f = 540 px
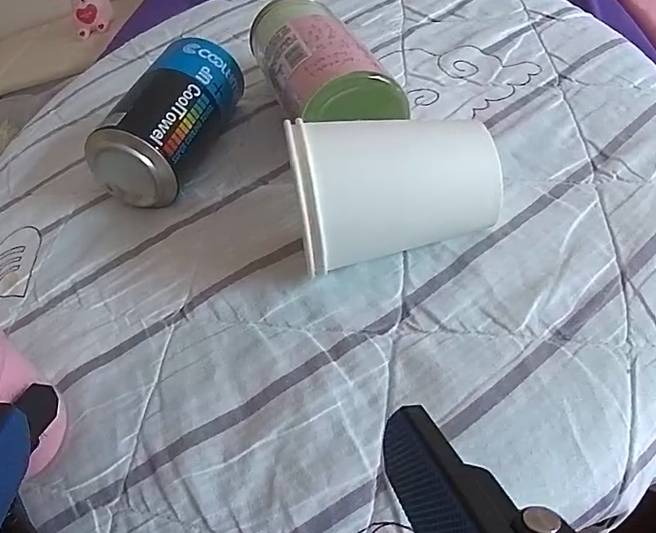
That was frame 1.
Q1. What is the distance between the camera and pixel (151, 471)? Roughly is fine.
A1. Estimated at 8 inches.

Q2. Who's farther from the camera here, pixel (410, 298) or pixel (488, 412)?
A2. Pixel (410, 298) is further.

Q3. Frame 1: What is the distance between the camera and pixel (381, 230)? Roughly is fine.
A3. Roughly 9 inches.

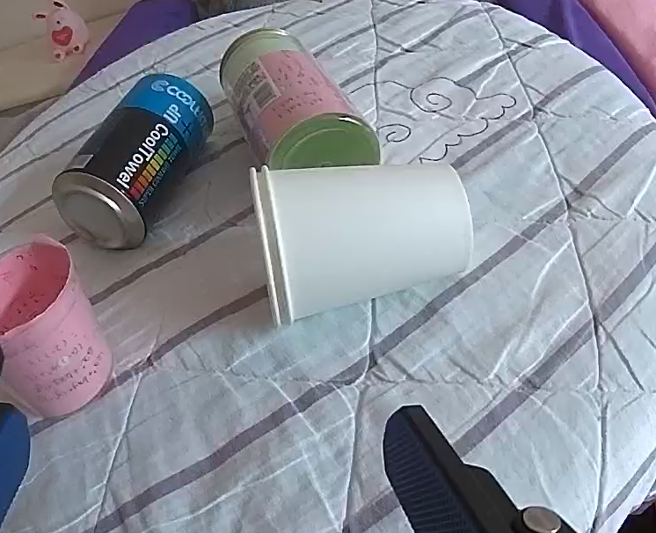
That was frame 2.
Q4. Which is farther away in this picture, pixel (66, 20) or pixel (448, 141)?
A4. That would be pixel (66, 20).

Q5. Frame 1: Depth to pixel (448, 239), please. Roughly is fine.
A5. 10 inches from the camera.

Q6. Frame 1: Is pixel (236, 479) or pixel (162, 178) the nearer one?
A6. Looks like pixel (236, 479).

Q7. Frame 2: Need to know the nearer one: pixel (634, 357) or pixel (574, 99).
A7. Pixel (634, 357) is in front.

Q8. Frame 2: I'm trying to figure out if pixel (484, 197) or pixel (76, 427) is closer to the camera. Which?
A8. It looks like pixel (76, 427) is nearer.

